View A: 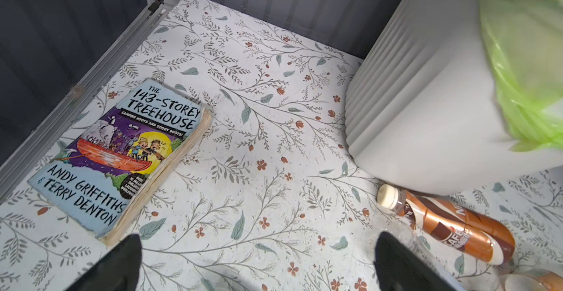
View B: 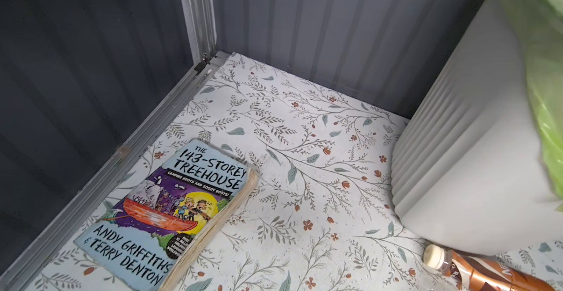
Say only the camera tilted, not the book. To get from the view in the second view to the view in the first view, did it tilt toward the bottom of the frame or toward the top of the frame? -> toward the bottom of the frame
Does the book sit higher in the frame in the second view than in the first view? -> no
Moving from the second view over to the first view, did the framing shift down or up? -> down
